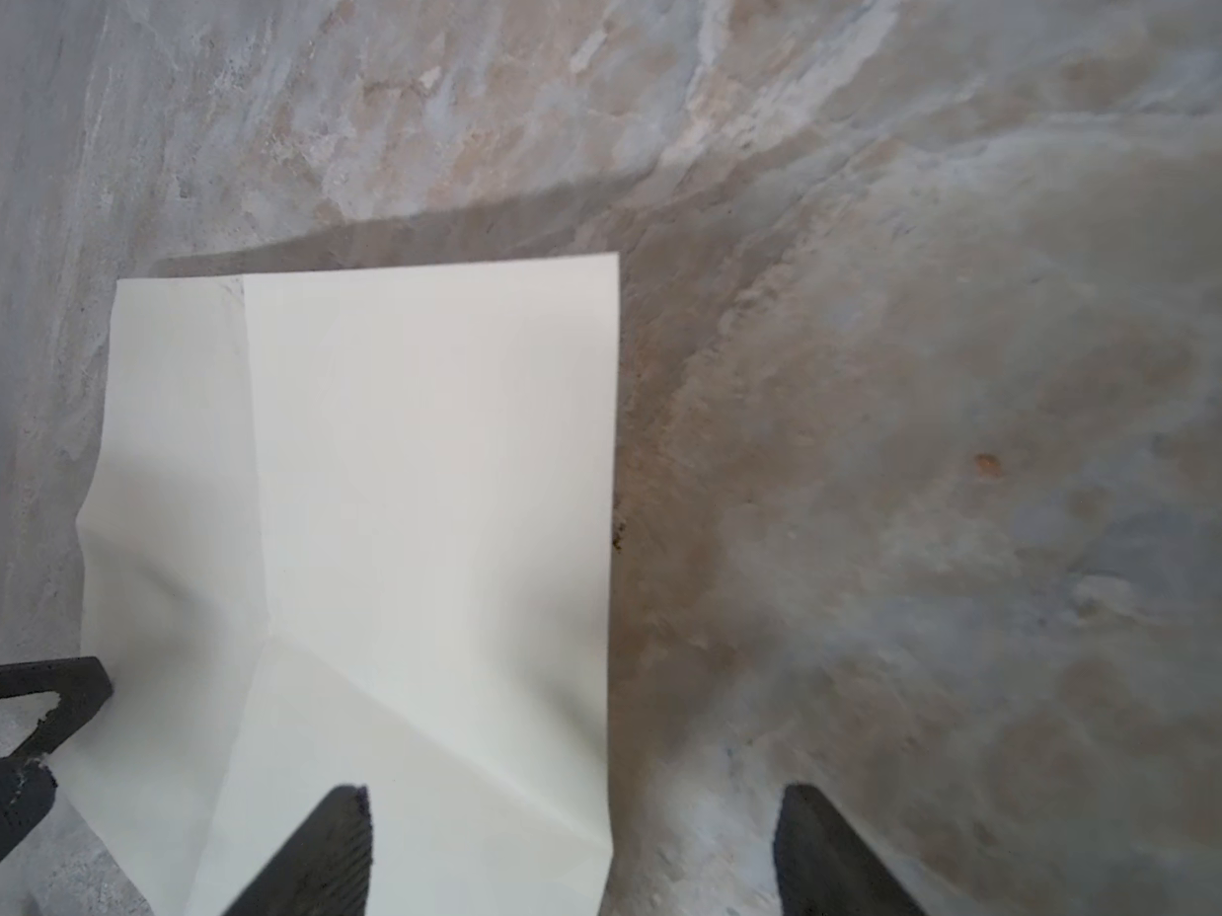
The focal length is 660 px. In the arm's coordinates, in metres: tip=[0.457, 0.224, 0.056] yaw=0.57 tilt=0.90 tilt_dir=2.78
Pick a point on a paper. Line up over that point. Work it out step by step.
Paper: pixel (346, 517)
Where the gripper would land: (667, 773)
Gap right in the picture ~ -0.089 m
Gap up in the picture ~ 0.050 m
Picture right, in the arm's axes = (cos(yaw), sin(yaw)) = (cos(0.57), sin(0.57)) = (0.842, 0.540)
Picture up, in the arm's axes = (-sin(yaw), cos(yaw)) = (-0.540, 0.842)
Move = gap right * picture right + gap up * picture up = -0.089 * (0.842, 0.540) + 0.050 * (-0.540, 0.842) = (-0.102, -0.006) m
New position = tip + move = (0.457, 0.224) + (-0.102, -0.006) = (0.355, 0.218) m
Distance to move = sqrt((-0.102)**2 + (-0.006)**2) = 0.102 m
Lined up before moving (within 0.02 m)? 0.102 >= 0.02, so no
